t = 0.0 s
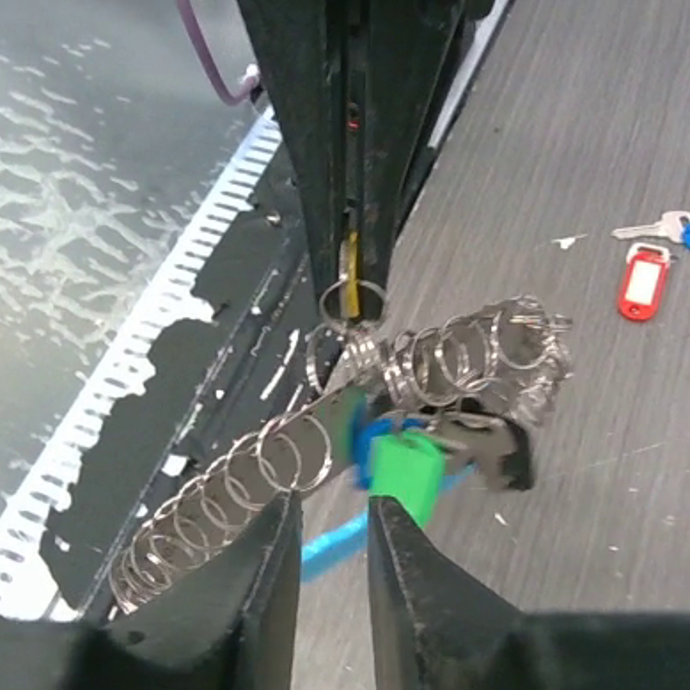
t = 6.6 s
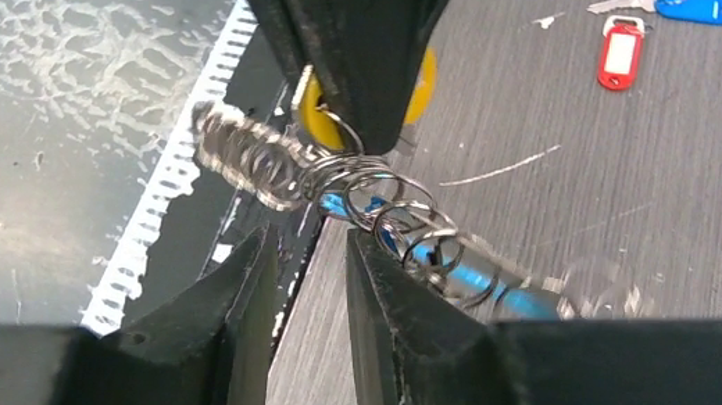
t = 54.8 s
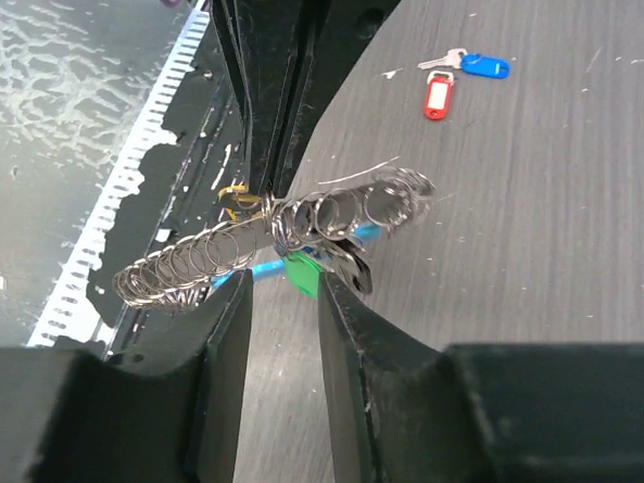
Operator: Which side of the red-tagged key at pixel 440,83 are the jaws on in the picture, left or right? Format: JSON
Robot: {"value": "left"}
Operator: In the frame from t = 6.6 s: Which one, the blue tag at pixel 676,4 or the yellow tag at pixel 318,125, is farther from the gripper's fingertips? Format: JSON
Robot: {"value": "blue tag"}
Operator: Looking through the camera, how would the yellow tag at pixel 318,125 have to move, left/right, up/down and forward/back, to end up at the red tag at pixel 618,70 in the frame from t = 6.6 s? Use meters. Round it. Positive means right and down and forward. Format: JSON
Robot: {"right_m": 0.20, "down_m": -0.06, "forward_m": 0.24}
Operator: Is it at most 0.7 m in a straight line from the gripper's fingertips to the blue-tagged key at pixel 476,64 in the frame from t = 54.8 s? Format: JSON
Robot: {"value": true}
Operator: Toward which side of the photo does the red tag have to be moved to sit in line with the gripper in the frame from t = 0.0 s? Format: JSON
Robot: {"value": "left"}
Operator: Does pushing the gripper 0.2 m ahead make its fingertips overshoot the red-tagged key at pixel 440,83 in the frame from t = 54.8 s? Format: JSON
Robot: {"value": false}
